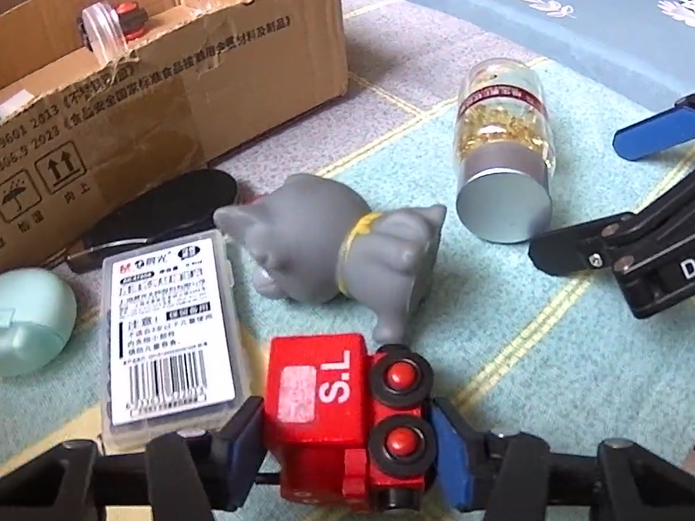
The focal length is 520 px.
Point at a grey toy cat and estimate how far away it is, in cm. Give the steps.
Pixel: (314, 239)
Endpoints: (309, 303), (338, 181)
Apparent size = sqrt((338 - 309)**2 + (303 - 181)**2) = 125 px
Real size ~ 4.5 cm
Depth = focal length * real size / apparent size = 520 * 4.5 / 125 = 18.7 cm
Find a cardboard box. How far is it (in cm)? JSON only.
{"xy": [205, 83], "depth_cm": 22.7}
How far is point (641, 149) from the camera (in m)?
0.245
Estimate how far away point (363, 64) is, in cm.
33.0
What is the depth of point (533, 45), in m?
0.654
